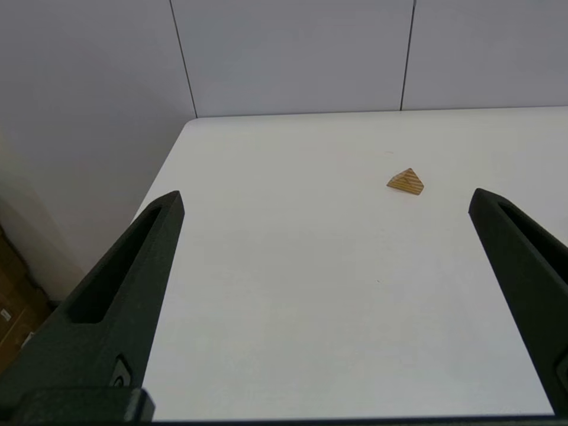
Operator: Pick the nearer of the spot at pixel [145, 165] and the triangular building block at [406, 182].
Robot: the triangular building block at [406, 182]
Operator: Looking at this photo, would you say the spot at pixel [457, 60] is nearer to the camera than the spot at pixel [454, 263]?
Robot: no
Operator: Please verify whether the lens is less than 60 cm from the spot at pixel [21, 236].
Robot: no
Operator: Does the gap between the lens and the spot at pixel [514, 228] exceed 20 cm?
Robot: no
